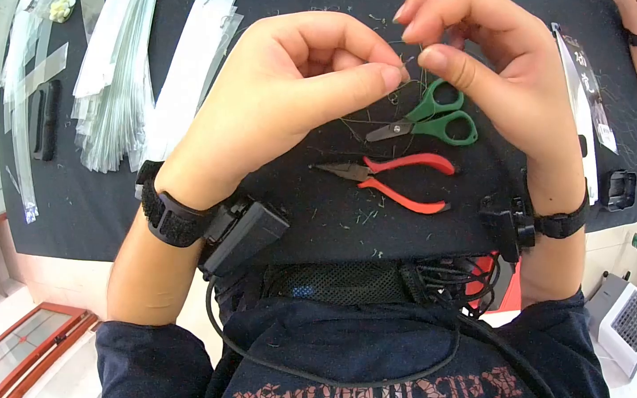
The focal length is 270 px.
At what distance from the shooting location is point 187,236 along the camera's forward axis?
0.163m

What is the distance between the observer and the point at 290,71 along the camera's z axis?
0.125m

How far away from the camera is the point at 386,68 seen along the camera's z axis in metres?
0.123

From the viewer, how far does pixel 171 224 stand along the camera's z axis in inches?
5.92

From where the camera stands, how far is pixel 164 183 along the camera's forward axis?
5.59 inches

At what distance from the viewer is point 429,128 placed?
0.686ft

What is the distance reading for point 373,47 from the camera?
12.5 centimetres

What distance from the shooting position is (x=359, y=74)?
0.113 meters

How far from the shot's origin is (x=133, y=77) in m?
0.197
